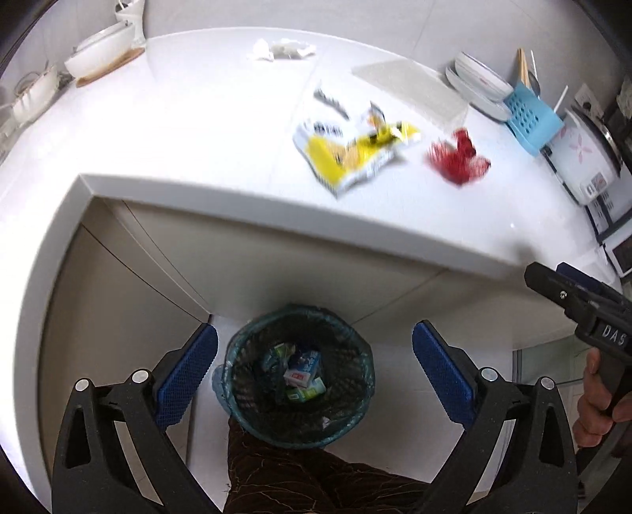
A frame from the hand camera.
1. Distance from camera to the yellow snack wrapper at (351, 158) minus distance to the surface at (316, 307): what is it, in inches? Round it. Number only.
-12
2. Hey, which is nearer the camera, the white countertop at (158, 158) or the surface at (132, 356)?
white countertop at (158, 158)
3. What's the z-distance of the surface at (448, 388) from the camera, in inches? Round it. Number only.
3
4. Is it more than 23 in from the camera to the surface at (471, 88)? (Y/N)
N
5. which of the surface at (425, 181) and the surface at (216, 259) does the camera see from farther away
surface at (216, 259)
